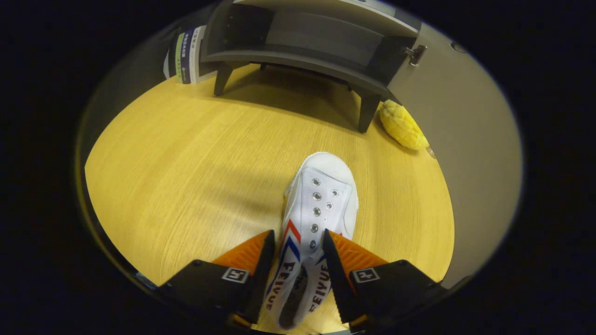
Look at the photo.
The distance from the camera to the spot at (266,170) is 0.175 metres.
Looking at the spot at (409,195) and the wooden tabletop seen at (186,177), the camera sits closer to the wooden tabletop seen at (186,177).
Measured from the camera, the spot at (403,172) is 0.231 metres away.
distance from the wooden tabletop seen at (186,177) to the spot at (266,170) is roughly 0.101 metres
The range from the camera to the spot at (287,103) is 0.257 metres.
